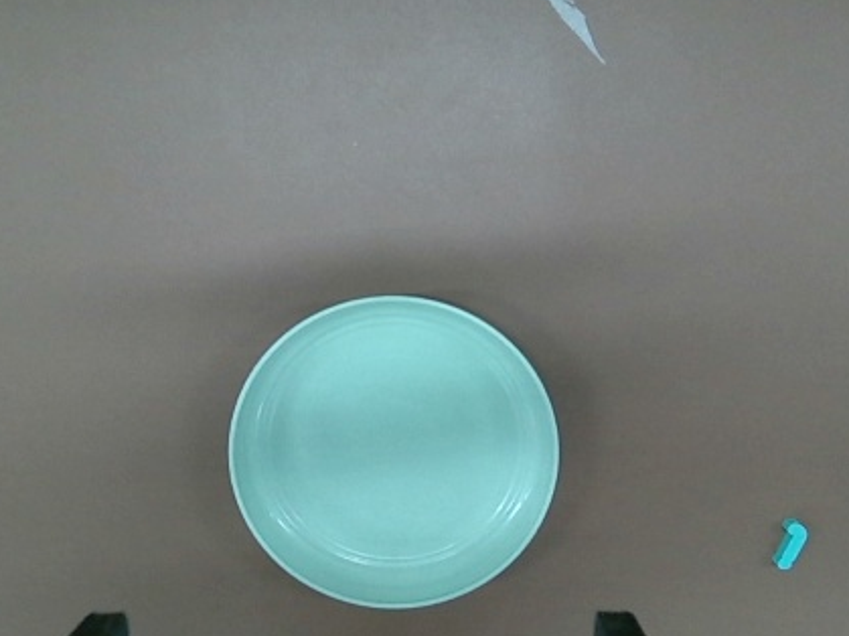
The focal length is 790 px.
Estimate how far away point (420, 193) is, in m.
0.469
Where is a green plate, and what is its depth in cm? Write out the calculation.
Pixel: (396, 446)
Edge pixels: (229, 451), (558, 451)
Apparent span = 558 - 229 = 329 px
True span: about 19.9 cm
Distance = focal length * true span / apparent span = 790 * 19.9 / 329 = 47.8 cm
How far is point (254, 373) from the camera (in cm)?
46.2
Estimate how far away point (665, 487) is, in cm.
50.4
